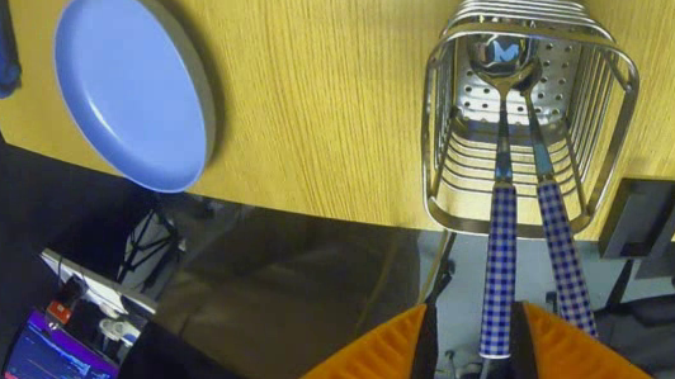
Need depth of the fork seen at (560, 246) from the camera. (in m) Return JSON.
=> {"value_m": 0.155}
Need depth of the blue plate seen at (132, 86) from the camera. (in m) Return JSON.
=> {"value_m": 0.353}
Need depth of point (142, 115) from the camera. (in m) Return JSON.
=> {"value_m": 0.369}
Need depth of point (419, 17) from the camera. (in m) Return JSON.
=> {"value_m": 0.228}
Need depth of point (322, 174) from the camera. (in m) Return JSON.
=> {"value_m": 0.340}
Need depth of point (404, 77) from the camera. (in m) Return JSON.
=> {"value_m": 0.260}
